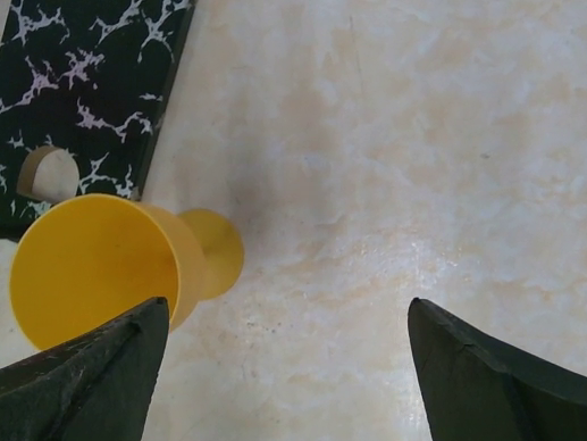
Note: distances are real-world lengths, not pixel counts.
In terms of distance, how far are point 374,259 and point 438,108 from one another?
130 mm

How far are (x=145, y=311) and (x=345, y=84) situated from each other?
0.927ft

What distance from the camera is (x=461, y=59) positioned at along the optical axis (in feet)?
1.15

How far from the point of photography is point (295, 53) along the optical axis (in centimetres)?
36.2

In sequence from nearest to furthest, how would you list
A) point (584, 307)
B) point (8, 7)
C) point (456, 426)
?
point (456, 426)
point (584, 307)
point (8, 7)

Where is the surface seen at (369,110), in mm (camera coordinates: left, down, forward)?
(-61, -87, 358)

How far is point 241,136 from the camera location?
1.201 feet

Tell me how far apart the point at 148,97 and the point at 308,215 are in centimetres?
15.6

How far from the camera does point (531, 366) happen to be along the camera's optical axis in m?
0.09

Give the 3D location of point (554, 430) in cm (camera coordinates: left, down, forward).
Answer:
(-3.9, 3.1, 6.4)

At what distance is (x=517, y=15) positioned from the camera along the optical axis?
34.8 cm

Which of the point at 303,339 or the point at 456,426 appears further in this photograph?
the point at 303,339

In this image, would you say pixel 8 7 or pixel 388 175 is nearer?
pixel 388 175

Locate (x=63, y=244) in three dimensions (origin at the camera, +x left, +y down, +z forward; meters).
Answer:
(0.117, 0.013, 0.226)

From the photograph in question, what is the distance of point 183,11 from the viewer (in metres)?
0.35

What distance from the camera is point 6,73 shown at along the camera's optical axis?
36.3 centimetres

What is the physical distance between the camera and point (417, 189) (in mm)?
355

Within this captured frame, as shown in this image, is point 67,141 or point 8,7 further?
point 8,7

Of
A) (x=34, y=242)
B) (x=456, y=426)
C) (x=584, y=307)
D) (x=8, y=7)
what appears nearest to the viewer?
(x=456, y=426)

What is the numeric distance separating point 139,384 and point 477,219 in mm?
304

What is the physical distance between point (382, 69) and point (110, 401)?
1.062 ft

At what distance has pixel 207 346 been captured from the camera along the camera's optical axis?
14.55 inches

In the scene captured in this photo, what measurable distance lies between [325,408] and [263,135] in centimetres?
23.0
